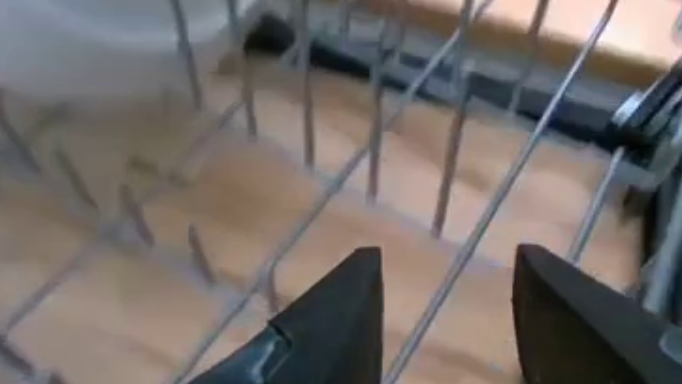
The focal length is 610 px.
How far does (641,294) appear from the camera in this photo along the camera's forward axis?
28.6 cm

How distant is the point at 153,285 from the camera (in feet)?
0.966

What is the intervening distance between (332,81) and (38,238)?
0.578ft

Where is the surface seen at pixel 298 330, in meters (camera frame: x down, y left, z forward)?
(0.016, 0.005, 0.072)

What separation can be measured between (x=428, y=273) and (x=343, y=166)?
7.7cm

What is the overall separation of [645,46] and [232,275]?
30.9 centimetres

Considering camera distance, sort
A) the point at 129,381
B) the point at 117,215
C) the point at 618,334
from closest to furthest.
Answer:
1. the point at 618,334
2. the point at 129,381
3. the point at 117,215

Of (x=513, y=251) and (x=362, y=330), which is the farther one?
(x=513, y=251)

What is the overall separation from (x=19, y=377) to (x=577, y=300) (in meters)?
0.260

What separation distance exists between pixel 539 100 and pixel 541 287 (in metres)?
0.282

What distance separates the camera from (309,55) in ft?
1.246

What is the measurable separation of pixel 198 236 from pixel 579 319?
0.833ft

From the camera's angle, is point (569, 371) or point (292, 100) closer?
point (569, 371)

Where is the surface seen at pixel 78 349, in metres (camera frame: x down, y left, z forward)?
(0.067, 0.112, 0.277)

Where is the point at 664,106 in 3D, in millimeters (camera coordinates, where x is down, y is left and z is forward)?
(-50, -190, 341)

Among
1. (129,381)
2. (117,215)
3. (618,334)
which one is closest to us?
(618,334)

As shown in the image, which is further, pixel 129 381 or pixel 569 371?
pixel 129 381

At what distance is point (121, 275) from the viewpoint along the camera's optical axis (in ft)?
0.975

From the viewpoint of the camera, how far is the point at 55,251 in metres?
0.305

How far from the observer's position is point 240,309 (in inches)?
11.30

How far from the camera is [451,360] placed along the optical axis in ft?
0.892

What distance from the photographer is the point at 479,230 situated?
0.988ft

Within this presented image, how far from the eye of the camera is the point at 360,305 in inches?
3.09
